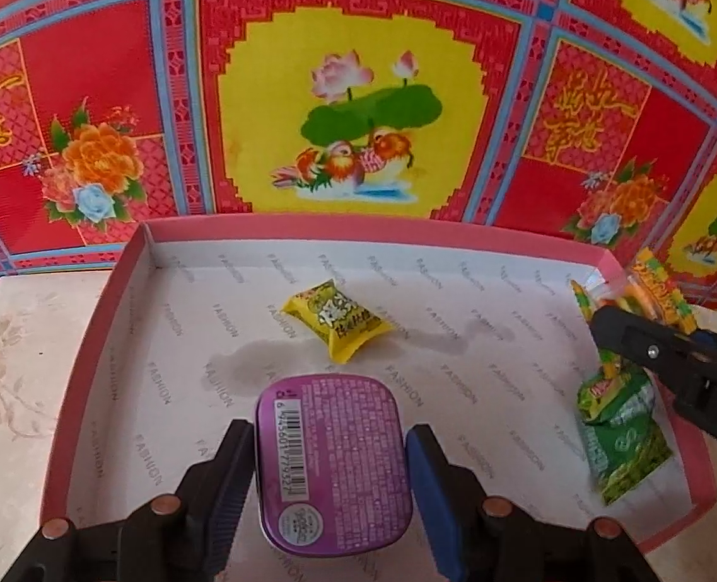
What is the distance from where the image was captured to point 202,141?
0.153 m

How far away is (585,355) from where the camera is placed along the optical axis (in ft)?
0.640

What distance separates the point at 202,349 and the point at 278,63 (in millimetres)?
129

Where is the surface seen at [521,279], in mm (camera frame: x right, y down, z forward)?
(102, -9, 226)

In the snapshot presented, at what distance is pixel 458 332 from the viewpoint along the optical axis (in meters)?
0.191

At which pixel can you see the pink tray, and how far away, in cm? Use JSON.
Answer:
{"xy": [82, 381], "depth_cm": 11.7}

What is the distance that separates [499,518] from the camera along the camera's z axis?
69mm

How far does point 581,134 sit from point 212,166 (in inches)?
7.20

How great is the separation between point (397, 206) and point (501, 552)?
0.539 feet

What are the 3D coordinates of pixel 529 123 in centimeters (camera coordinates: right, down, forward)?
(8.1, -8.1, 15.7)

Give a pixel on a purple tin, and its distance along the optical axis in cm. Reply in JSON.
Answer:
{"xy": [335, 469], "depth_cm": 10.7}

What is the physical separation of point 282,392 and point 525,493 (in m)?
0.116

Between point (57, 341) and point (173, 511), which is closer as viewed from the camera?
point (173, 511)

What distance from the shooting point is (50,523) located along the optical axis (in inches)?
2.07

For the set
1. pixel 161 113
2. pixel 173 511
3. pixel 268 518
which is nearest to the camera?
pixel 173 511

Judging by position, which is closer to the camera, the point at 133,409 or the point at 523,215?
the point at 133,409

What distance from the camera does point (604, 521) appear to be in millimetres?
63

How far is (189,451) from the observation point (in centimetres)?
13.4

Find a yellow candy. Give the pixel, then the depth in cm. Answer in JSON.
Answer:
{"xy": [335, 321], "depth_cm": 16.3}

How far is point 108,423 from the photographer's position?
0.128 metres
